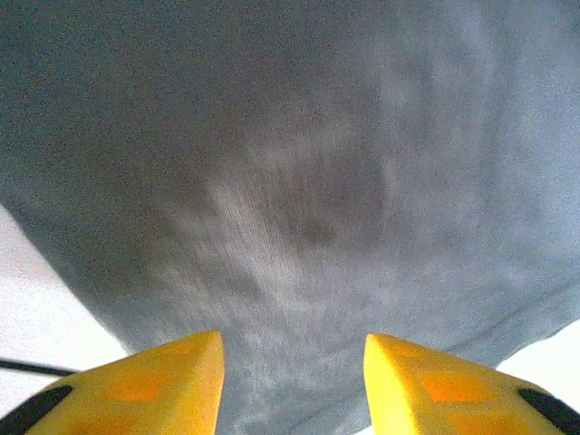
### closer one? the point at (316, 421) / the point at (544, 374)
The point at (316, 421).

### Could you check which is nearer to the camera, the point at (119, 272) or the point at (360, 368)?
The point at (119, 272).

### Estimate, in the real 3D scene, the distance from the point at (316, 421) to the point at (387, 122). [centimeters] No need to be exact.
~12 cm.

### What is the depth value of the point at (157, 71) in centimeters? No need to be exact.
~9 cm.

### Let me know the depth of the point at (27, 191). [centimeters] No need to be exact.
~9 cm.

